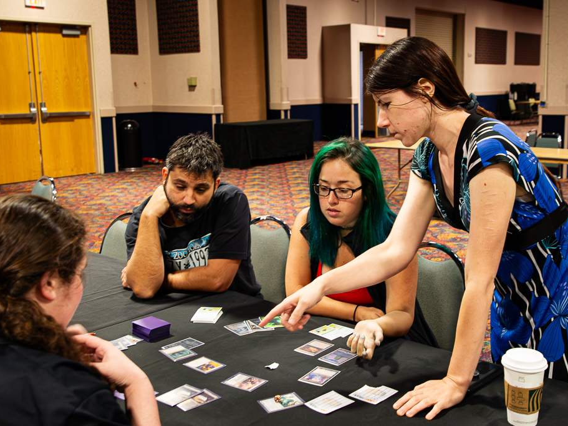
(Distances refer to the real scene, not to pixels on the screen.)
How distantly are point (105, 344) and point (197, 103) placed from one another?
33.3ft

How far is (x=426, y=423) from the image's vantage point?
1.25 meters

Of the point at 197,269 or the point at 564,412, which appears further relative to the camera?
the point at 197,269

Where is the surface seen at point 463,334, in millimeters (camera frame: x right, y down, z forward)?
(407, 274, 1249)

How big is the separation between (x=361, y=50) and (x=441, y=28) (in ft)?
14.6

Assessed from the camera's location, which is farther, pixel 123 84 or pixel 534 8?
pixel 534 8

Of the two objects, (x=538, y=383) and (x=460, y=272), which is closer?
(x=538, y=383)

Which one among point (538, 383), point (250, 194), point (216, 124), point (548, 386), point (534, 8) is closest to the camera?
point (538, 383)

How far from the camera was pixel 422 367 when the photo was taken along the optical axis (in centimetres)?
152

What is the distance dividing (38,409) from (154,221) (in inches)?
59.1

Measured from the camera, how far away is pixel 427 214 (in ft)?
5.19

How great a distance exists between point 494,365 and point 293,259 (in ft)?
2.95

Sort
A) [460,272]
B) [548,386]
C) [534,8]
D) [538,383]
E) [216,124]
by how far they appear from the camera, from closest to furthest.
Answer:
[538,383] → [548,386] → [460,272] → [216,124] → [534,8]

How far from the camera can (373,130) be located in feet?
47.9

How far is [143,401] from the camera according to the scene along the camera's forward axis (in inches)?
44.9

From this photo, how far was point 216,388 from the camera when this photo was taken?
1.45m

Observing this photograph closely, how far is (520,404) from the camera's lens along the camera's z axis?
1.18 meters

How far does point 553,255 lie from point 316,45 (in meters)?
12.8

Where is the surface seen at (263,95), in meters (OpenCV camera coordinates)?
(-0.45, -2.57, 12.06)

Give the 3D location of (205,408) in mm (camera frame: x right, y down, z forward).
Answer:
(-192, 476, 1350)

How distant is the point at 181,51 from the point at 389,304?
994 cm

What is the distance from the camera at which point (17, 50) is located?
28.5ft

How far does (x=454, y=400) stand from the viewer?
1291 millimetres
